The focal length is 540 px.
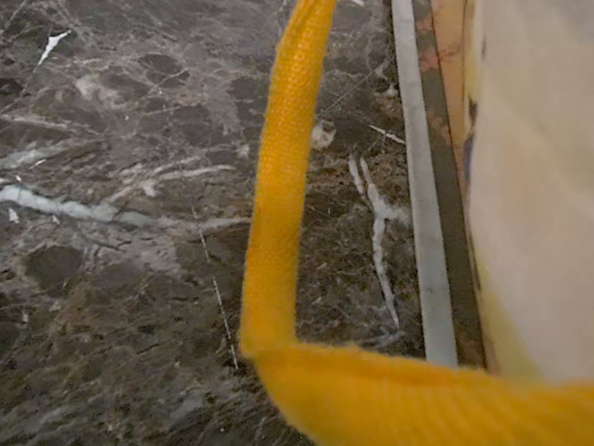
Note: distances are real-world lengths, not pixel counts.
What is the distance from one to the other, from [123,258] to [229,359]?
50 mm

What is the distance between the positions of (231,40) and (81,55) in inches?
2.41

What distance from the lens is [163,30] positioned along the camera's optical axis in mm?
235

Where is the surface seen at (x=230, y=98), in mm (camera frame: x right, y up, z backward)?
(-27, 51, -232)

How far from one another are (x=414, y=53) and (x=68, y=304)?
0.613ft

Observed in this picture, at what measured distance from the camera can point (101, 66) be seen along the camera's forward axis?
0.730 feet

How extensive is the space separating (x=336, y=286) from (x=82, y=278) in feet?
0.295

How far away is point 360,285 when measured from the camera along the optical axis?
218mm

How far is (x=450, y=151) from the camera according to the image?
0.250 m

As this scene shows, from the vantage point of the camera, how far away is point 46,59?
0.715 feet

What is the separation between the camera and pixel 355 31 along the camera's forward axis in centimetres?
26.4

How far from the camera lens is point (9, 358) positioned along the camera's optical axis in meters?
0.182

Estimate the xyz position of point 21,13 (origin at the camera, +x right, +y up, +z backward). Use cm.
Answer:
(-10.7, 7.8, -22.2)

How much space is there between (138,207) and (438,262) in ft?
0.402

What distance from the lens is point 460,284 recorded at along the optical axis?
227 mm

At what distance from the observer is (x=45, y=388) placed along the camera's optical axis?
0.596 ft

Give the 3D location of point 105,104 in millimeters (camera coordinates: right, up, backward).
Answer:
(-73, 44, -218)
